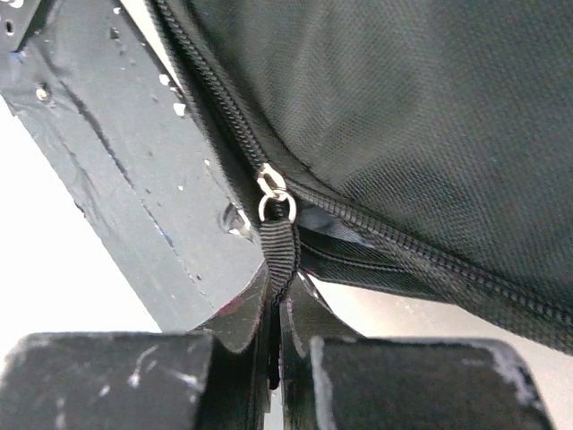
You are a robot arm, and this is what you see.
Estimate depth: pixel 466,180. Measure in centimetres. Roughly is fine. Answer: I'd say 12 centimetres.
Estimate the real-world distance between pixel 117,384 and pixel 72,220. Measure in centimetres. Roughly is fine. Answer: Somewhere around 25 centimetres.
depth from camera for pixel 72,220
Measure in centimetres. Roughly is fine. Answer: 24 centimetres.
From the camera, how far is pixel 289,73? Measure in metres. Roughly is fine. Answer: It's about 0.15 metres away.
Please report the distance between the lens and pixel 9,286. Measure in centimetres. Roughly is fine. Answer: Somewhere near 30 centimetres.
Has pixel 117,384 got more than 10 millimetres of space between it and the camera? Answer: yes
